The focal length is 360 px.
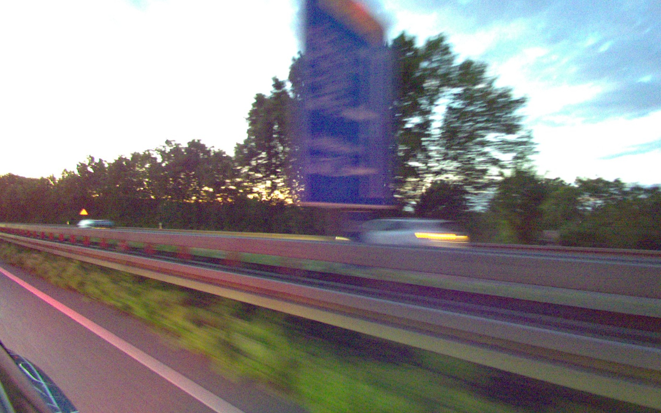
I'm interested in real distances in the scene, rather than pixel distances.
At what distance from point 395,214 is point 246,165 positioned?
21687 millimetres

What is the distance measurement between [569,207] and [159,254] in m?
54.1

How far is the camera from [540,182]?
25268 millimetres

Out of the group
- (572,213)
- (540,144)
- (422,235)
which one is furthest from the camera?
(572,213)

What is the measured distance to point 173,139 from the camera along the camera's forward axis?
3678 centimetres

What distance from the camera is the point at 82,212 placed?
163 ft

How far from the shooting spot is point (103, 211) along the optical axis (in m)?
51.3

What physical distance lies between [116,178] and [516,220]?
145ft

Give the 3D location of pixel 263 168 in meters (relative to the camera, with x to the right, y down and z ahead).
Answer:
(-4.78, -2.63, 25.24)

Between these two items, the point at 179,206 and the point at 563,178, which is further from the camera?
the point at 179,206

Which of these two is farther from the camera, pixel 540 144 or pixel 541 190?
pixel 541 190

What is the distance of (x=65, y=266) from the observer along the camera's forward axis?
8027 mm

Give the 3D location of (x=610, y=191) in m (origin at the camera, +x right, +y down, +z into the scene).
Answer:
(35.73, -1.93, 46.20)

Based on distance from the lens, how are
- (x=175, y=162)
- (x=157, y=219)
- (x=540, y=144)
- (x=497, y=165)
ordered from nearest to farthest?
(x=497, y=165), (x=540, y=144), (x=175, y=162), (x=157, y=219)

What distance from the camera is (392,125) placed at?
6.32 meters

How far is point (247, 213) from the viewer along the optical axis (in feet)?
93.6

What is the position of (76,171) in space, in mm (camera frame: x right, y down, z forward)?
(-37715, -5081, 52666)

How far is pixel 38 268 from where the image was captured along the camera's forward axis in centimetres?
874

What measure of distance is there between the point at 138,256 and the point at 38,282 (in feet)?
10.6

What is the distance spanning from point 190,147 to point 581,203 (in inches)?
1945

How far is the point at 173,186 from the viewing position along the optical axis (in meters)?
35.4

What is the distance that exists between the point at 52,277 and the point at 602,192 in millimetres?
56247

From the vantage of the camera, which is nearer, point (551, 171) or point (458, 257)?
point (458, 257)
